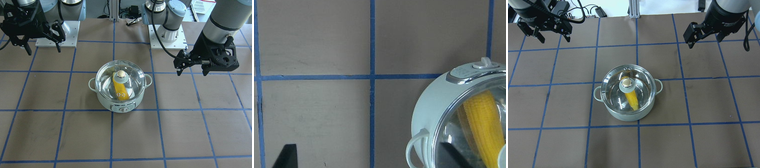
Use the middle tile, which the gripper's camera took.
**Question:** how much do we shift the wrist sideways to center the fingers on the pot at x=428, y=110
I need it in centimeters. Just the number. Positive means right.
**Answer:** 12.9

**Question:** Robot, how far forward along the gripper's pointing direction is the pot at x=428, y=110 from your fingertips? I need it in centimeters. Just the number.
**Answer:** 23.8

